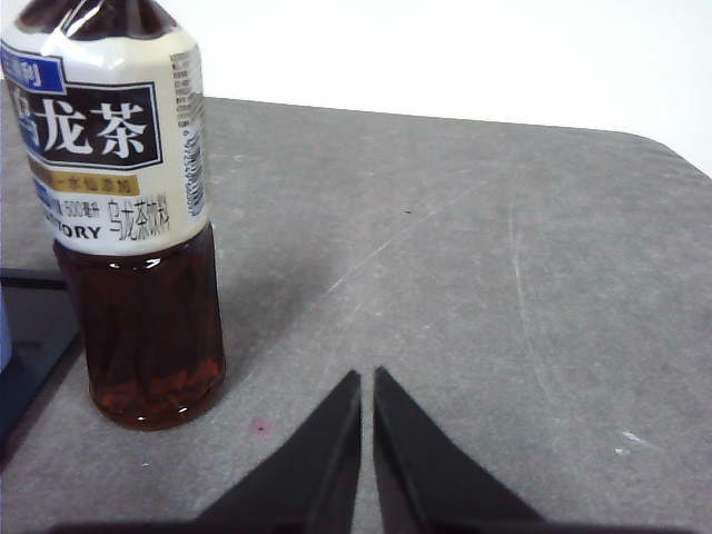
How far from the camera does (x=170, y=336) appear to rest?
21.7 cm

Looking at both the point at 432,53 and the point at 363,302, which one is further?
the point at 432,53

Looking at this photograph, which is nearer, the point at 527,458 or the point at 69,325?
the point at 527,458

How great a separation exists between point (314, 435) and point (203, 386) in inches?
6.80

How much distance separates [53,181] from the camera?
0.170 m

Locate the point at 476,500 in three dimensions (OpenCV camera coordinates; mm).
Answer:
(16, 33, 70)

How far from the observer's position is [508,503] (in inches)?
2.74

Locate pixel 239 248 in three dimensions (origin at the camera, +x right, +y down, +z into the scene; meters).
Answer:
(-0.094, -0.013, 0.378)

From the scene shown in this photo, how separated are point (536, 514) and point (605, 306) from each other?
331 millimetres

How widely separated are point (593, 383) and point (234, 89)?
1.877 ft

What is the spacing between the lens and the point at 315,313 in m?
0.325

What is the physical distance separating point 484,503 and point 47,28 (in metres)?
0.172

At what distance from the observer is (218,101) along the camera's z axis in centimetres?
66.6

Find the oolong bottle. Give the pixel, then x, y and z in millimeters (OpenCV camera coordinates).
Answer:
[124, 211], at (-85, -19, 177)

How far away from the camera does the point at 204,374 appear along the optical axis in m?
0.242

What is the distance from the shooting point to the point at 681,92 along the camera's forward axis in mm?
666

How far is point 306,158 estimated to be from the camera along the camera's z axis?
539mm
